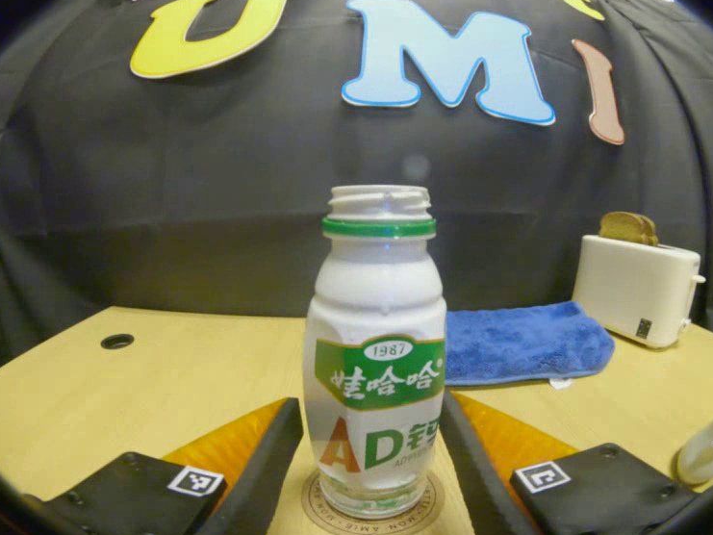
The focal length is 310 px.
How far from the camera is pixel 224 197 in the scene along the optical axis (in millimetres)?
421

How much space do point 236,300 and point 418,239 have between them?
1.435 feet

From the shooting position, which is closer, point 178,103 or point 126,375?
point 126,375

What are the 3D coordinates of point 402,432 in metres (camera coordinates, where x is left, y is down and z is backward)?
(-0.018, 0.074, -0.104)

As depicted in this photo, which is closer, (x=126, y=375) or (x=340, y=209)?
(x=340, y=209)

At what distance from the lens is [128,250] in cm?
43.0

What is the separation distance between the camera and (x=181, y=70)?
1.184 ft

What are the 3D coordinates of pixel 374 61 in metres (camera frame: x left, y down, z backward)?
(-0.027, -0.376, -0.389)

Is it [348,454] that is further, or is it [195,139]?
[195,139]

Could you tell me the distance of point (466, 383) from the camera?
0.29m

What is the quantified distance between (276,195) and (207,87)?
25.7 centimetres

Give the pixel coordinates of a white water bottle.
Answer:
[377,349]

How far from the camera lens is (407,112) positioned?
413mm

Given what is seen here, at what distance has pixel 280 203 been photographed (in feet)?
1.41

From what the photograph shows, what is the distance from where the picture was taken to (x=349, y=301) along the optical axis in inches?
3.80

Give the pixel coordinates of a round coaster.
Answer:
[372,514]

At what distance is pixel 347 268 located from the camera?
9.9cm

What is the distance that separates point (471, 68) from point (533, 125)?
0.521ft

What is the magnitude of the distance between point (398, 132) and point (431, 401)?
1.403 feet
